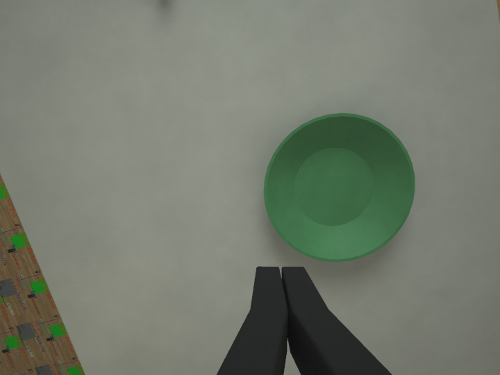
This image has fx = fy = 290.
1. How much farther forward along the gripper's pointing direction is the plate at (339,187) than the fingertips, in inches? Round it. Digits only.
8
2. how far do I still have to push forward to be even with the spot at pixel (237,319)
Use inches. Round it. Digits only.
8
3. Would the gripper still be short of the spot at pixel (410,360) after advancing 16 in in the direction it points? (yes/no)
no
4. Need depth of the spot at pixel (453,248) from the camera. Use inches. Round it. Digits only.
12
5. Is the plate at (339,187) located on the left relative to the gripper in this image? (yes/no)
no
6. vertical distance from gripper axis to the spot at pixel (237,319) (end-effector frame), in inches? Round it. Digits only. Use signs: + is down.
6
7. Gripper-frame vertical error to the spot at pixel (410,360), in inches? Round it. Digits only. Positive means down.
8
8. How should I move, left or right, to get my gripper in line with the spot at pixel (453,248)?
right
